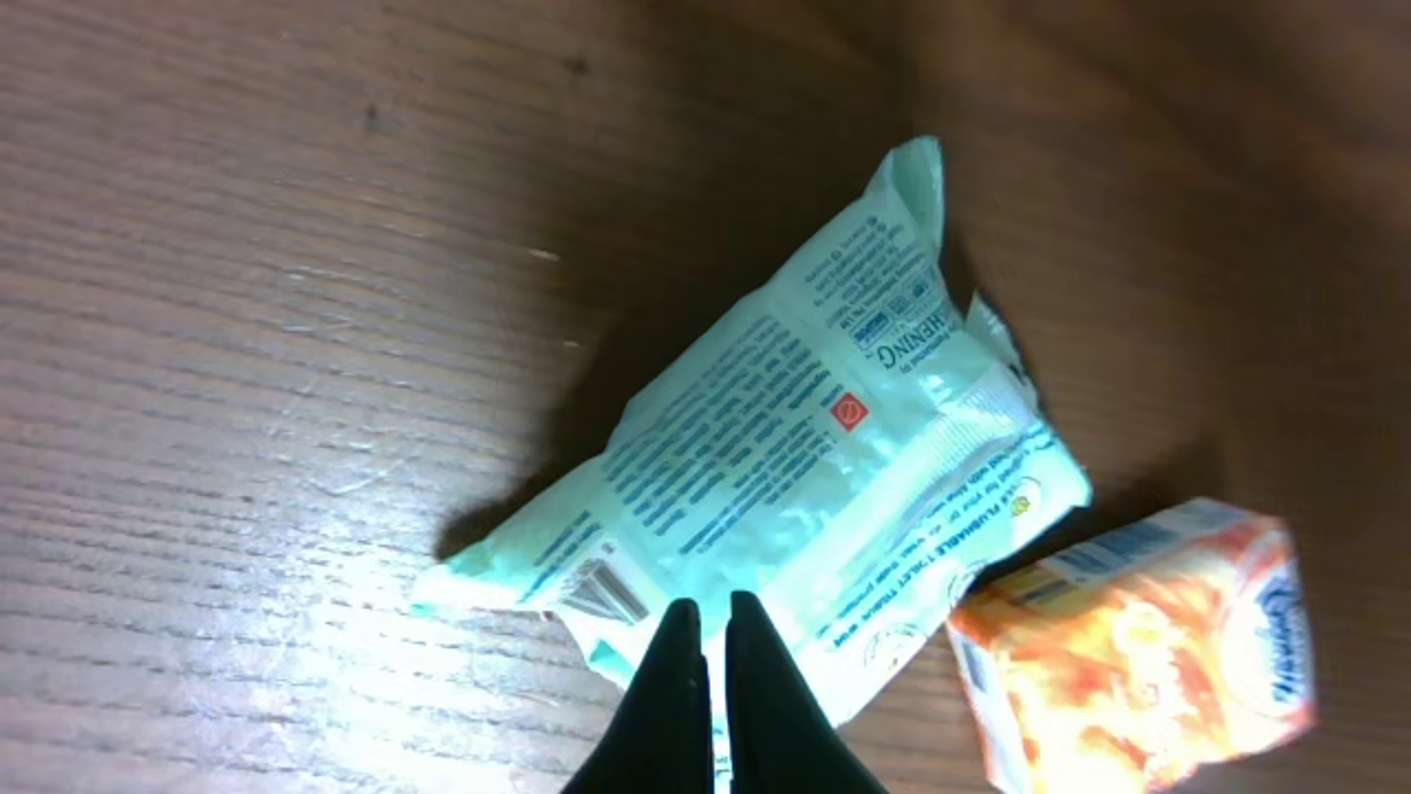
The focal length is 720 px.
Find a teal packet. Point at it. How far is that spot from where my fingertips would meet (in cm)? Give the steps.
Where the fingertips would meet: at (697, 657), depth ≈ 9.5 cm
Teal packet: at (834, 462), depth ≈ 12.6 cm
Ahead = object depth - fingertip depth = 12.6 - 9.5 = 3.1 cm
Right of the fingertips ≈ 2.4 cm
Down from the fingertips ≈ -2.3 cm
Distance = √(ahead² + right² + down²) = √(3.1² + 2.4² + (-2.3)²) = 4.5 cm
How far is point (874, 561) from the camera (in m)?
0.130
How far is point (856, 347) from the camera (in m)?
0.127
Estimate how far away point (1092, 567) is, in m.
0.160
